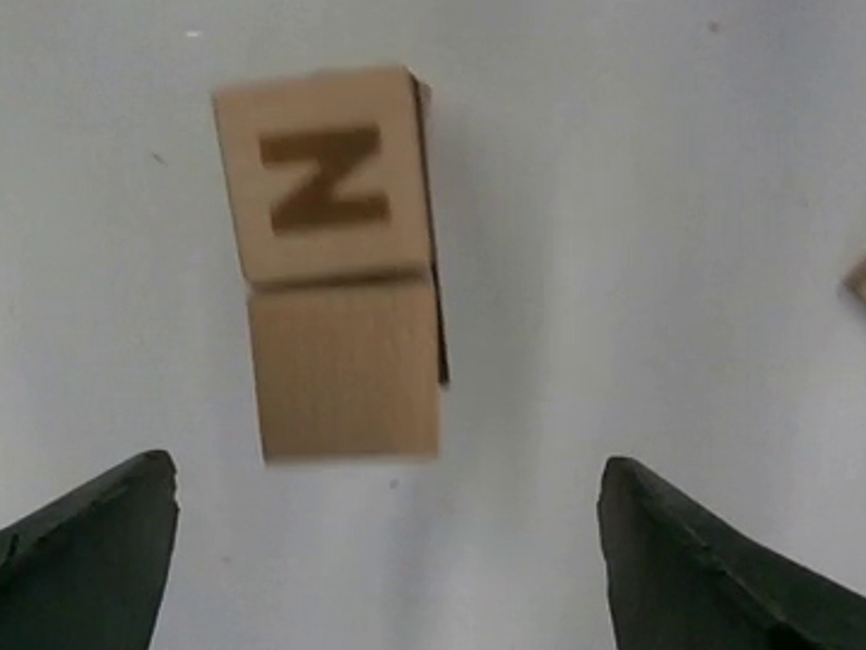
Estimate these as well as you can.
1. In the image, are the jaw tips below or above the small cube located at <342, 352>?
below
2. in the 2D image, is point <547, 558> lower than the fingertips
yes
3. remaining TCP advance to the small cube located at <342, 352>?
approx. 1.6 centimetres
